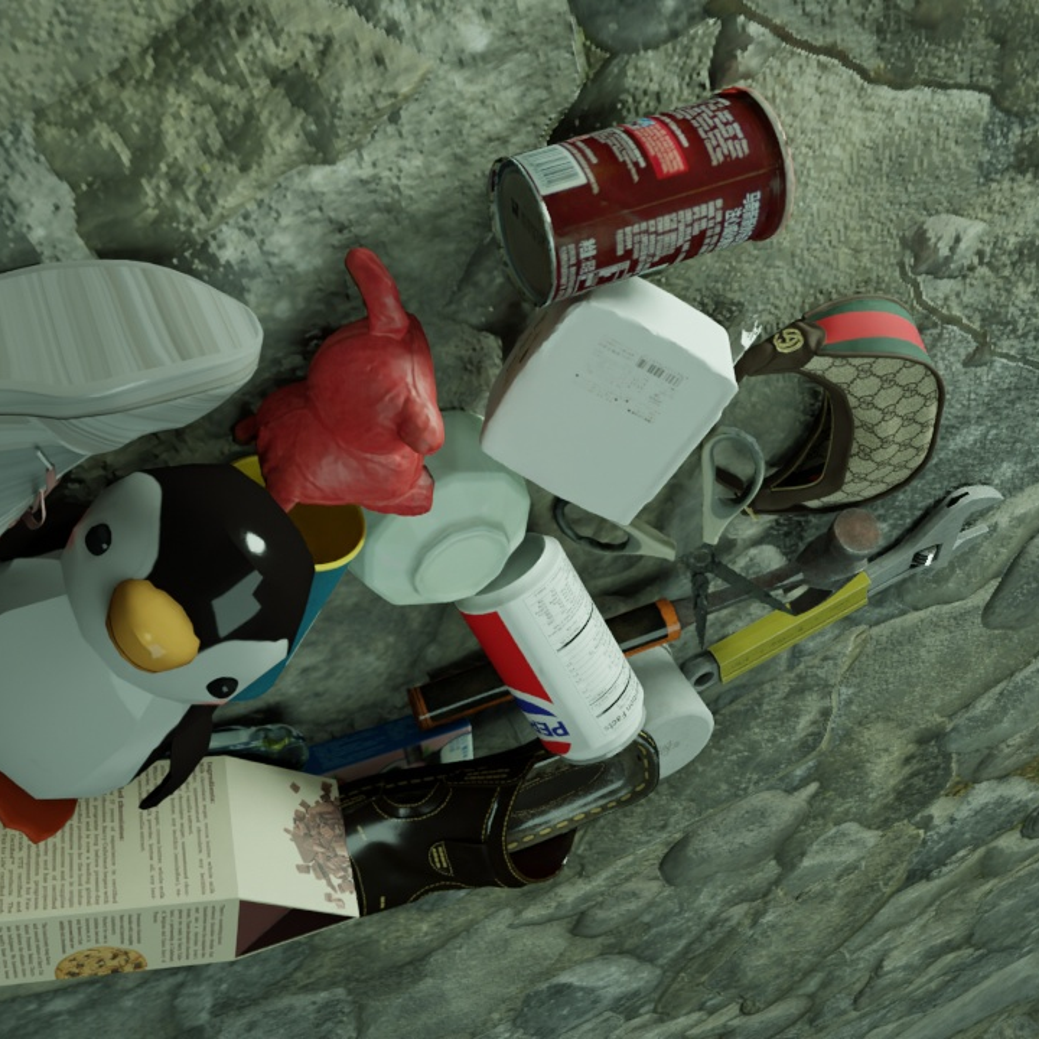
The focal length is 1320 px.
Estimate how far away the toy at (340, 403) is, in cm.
60.9
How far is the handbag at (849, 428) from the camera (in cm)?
80.3
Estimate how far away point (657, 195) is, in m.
0.57
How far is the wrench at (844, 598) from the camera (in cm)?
99.2
